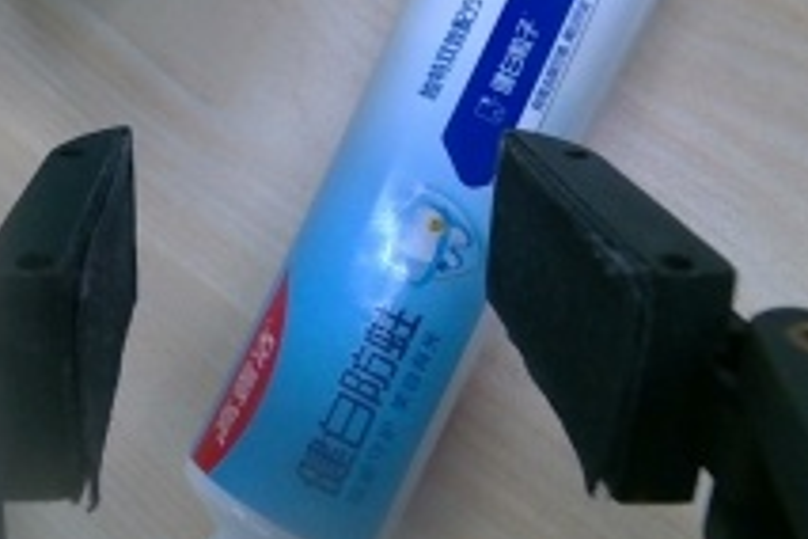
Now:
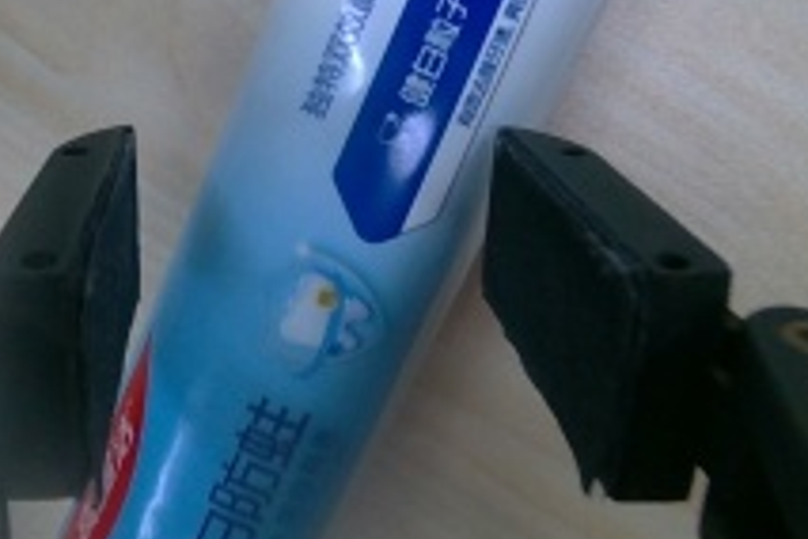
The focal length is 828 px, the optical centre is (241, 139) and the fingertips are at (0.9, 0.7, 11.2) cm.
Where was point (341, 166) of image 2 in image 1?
[448, 132]
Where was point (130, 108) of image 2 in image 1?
[262, 132]
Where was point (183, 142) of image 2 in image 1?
[302, 162]
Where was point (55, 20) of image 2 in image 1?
[207, 65]
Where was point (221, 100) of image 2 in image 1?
[339, 121]
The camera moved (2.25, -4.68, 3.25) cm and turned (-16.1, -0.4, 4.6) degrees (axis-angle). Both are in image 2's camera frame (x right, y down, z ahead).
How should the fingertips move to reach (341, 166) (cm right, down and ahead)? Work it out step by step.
Same point in image 1: (448, 132)
Lens distortion: small
With the camera's turn undone = (448, 132) rotated by (16.1, 0.4, -4.6) degrees = (453, -126)
Disparity in y = -126 - 166 = -292 px
Pixels from centre = -126 - 139 = -265 px
Depth = (focal length × move down - pixels from centre × move ahead) / disparity = (828 × (-4.68) - (-265) × 3.25) / (-292) = (-3875.04 - (-861.25)) / (-292) = -3013.79 / (-292) = 10.3 cm
Right of the camera = (x - centre x) × depth / focal length = (341 - 241) × 10.3 / 828 = 1.2 cm
Down from the camera = (y - centre y) × depth / focal length = (166 - 139) × 10.3 / 828 = 0.3 cm
Offset = (right, down, depth) - fingertips = (1.2, 0.3, 10.3) - (0.9, 0.7, 11.2) = (0.3, -0.4, -0.9) cm
Between the fingers? yes
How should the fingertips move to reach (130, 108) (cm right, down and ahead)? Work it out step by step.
Same point in image 1: (262, 132)
Lens distortion: small
With the camera's turn undone = (262, 132) rotated by (16.1, 0.4, -4.6) degrees = (259, -109)
Disparity in y = -109 - 108 = -217 px
Pixels from centre = -109 - 139 = -248 px
Depth = (focal length × move down - pixels from centre × move ahead) / disparity = (828 × (-4.68) - (-248) × 3.25) / (-217) = (-3875.04 - (-806)) / (-217) = -3069.04 / (-217) = 14.1 cm
Right of the camera = (x - centre x) × depth / focal length = (130 - 241) × 14.1 / 828 = -1.9 cm
Down from the camera = (y - centre y) × depth / focal length = (108 - 139) × 14.1 / 828 = -0.5 cm
Offset = (right, down, depth) - fingertips = (-1.9, -0.5, 14.1) - (0.9, 0.7, 11.2) = (-2.8, -1.2, 2.9) cm
Between the fingers? no
